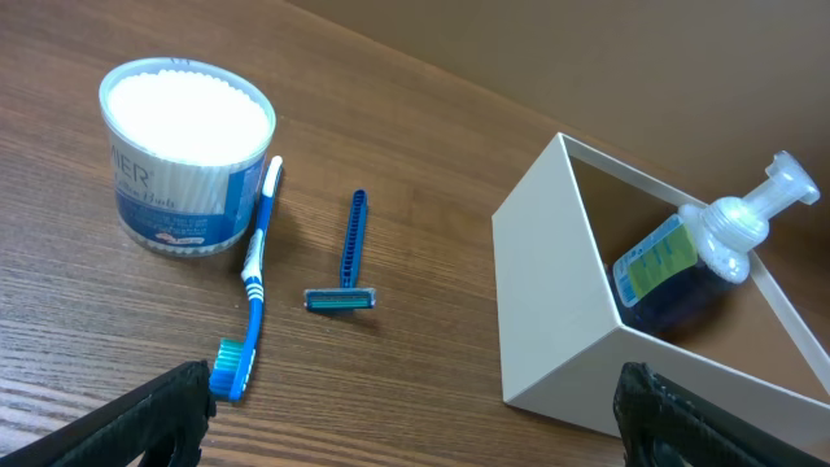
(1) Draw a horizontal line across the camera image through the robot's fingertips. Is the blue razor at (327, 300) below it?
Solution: No.
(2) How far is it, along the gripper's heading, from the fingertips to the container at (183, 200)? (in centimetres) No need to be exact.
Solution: About 13 cm, forward only.
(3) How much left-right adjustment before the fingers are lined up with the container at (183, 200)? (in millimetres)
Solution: Close to 118 mm to the left.
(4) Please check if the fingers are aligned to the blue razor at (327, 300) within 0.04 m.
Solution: no
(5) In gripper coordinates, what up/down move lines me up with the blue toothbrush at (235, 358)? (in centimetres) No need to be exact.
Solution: Shift 8 cm down.
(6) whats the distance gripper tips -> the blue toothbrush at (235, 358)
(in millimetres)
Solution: Approximately 156 mm.
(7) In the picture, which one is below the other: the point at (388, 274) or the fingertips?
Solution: The fingertips appear below the point at (388, 274) in the picture.
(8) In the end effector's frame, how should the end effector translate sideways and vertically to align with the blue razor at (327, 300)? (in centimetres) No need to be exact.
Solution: You'd move 5 cm to the left and 8 cm down.
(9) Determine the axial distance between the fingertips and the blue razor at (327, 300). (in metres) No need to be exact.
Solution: 0.14 m more.
